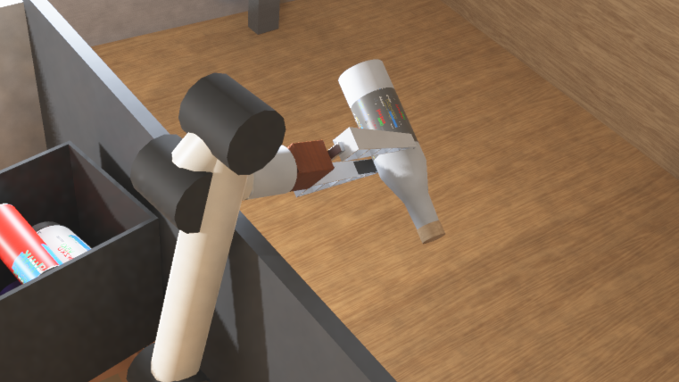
Q: Please tell me the depth of the bottle at (399, 165) as seen from the camera.
a: 167.0 cm b: 106.9 cm c: 68.4 cm d: 260.9 cm
A: b: 106.9 cm
Q: Depth reading at point (86, 312)?
a: 188.7 cm b: 325.0 cm c: 109.6 cm
A: c: 109.6 cm
Q: How far is the can at (16, 243) from me, looking through this camera?
a: 108.6 cm b: 155.7 cm c: 75.8 cm d: 223.3 cm
A: a: 108.6 cm
Q: i need the depth for point (130, 344)
a: 119.5 cm b: 252.9 cm c: 173.8 cm
A: a: 119.5 cm
Q: Tell me the distance from the viewpoint to point (503, 223).
a: 270.1 cm b: 504.6 cm
A: a: 270.1 cm
Q: From where this photo was taken, how far away is point (173, 234)?
a: 209.9 cm b: 109.7 cm
A: b: 109.7 cm
Q: Tell which is farther away: point (51, 378) or point (449, 362).
a: point (51, 378) b: point (449, 362)
A: b: point (449, 362)
